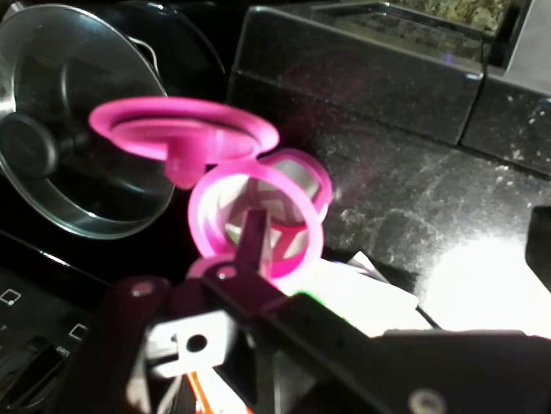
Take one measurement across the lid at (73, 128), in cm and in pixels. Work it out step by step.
True size ~ 20.0 cm
Opposite edges: (63, 6), (82, 235)
Size in pixels = sqrt((82 - 63)**2 + (235 - 6)**2) = 230 px
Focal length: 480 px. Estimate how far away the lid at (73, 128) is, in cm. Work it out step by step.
Depth = focal length * true size / size in pixels = 480 * 20.0 / 230 = 41.7 cm
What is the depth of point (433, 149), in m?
0.187
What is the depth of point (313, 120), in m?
0.198
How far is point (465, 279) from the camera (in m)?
0.201
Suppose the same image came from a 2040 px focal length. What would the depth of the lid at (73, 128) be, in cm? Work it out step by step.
Depth = focal length * true size / size in pixels = 2040 * 20.0 / 230 = 177.4 cm
